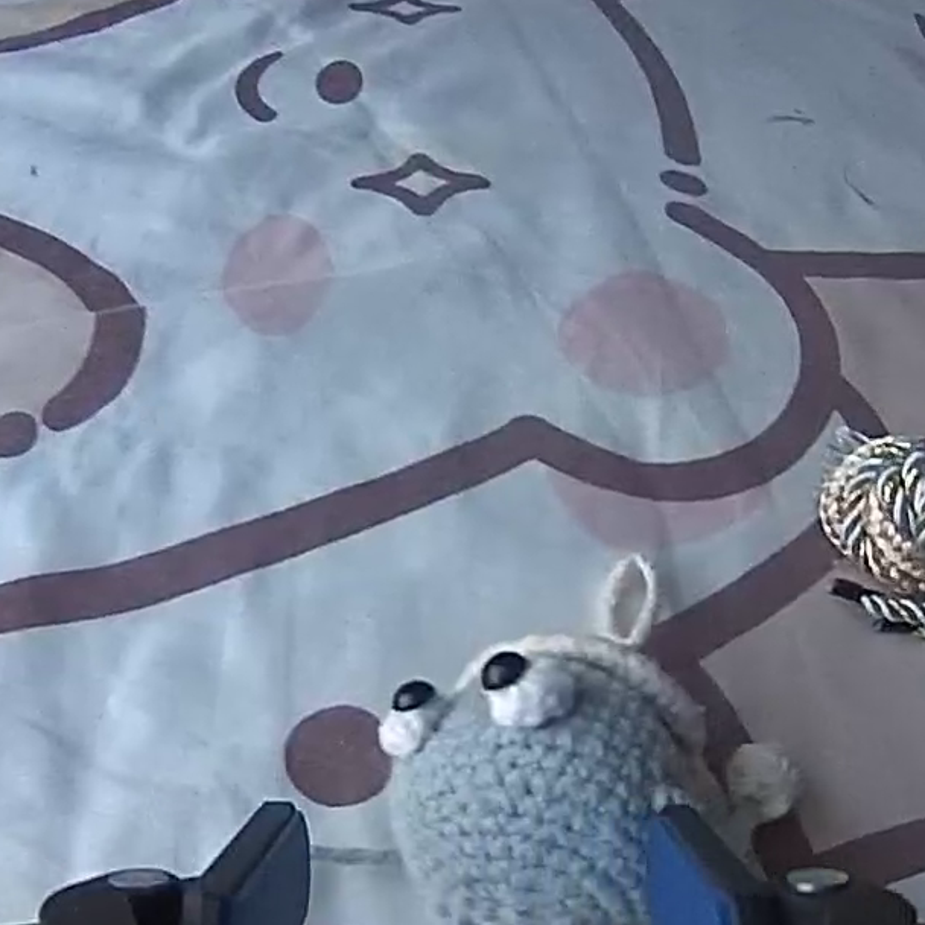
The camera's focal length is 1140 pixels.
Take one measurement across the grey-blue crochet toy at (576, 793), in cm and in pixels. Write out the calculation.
Physical size ~ 5.1 cm
Endpoints: (424, 899), (698, 709)
Apparent size = sqrt((698 - 424)**2 + (899 - 709)**2) = 333 px
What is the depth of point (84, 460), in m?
0.24
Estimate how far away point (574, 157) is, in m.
0.32
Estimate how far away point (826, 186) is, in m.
0.34
